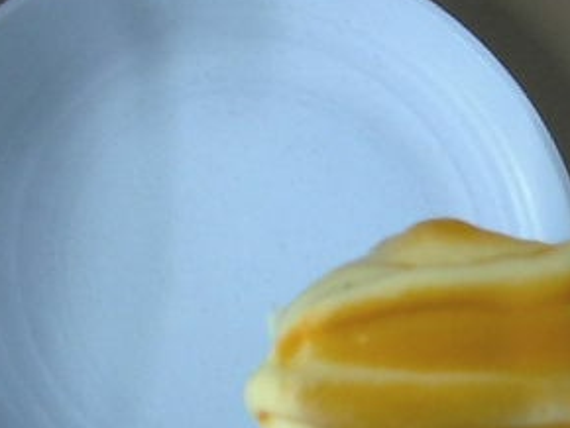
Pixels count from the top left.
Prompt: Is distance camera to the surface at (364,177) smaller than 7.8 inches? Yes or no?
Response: No.

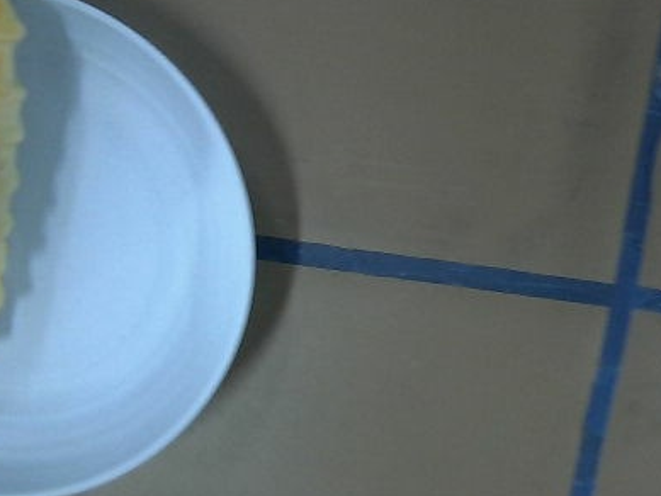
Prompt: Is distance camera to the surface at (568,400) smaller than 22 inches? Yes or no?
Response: Yes.

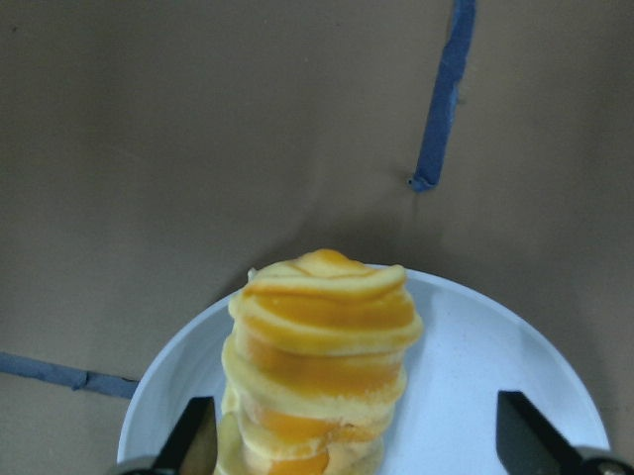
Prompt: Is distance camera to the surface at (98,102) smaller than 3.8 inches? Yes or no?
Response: No.

